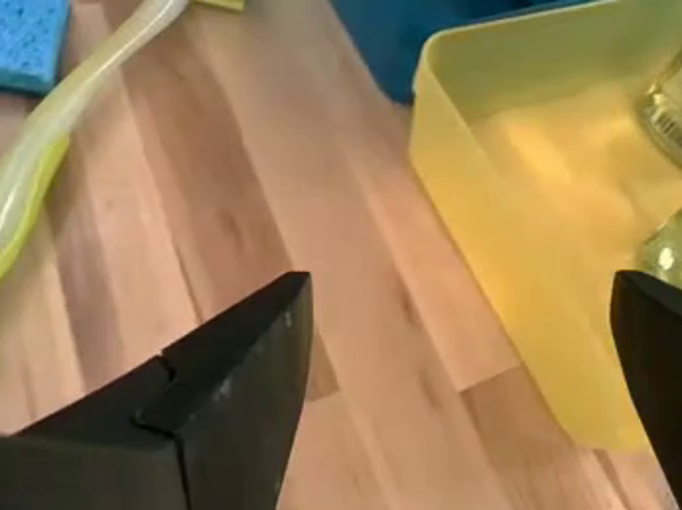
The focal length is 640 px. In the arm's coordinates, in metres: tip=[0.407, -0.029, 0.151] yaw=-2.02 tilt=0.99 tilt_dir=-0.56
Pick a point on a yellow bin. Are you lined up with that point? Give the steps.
Yellow bin: pixel (560, 205)
Where the gripper would land if lowered straight down: (366, 477)
Gap right in the picture ~ 0.095 m
Gap up in the picture ~ 0.133 m
Picture right, in the arm's axes = (cos(yaw), sin(yaw)) = (cos(-2.02), sin(-2.02)) = (-0.434, -0.901)
Picture up, in the arm's axes = (-sin(yaw), cos(yaw)) = (0.901, -0.434)
Move = gap right * picture right + gap up * picture up = 0.095 * (-0.434, -0.901) + 0.133 * (0.901, -0.434) = (0.079, -0.143) m
New position = tip + move = (0.407, -0.029) + (0.079, -0.143) = (0.486, -0.172) m
Distance to move = sqrt(0.079**2 + (-0.143)**2) = 0.163 m
Lined up (within 0.02 m)? 0.163 >= 0.02, so no
